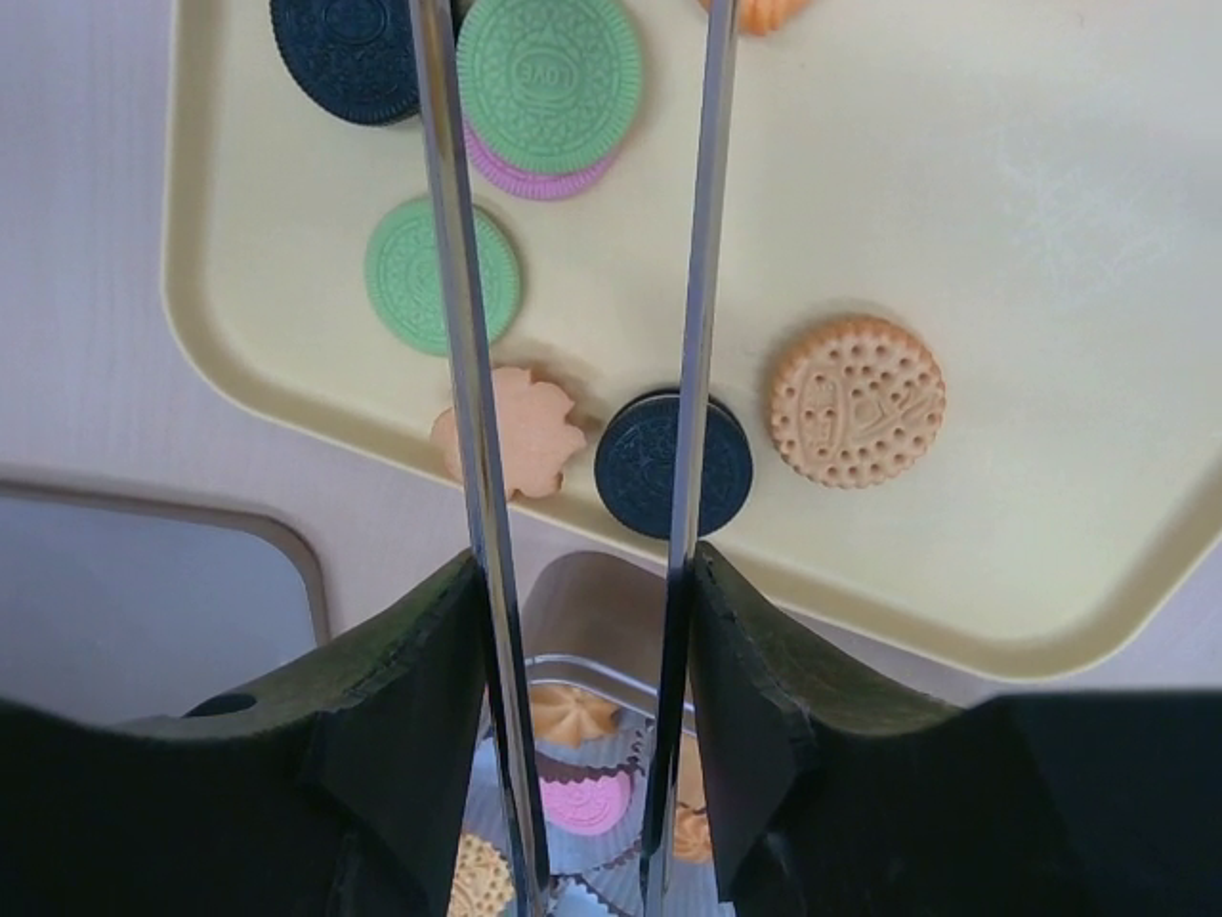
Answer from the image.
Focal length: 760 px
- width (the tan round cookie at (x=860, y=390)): 46 mm
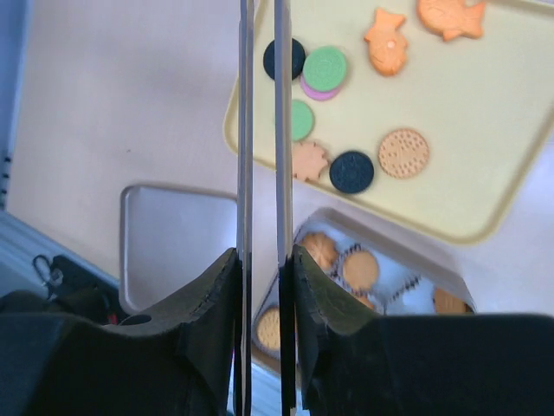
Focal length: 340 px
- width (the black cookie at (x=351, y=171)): 45 mm
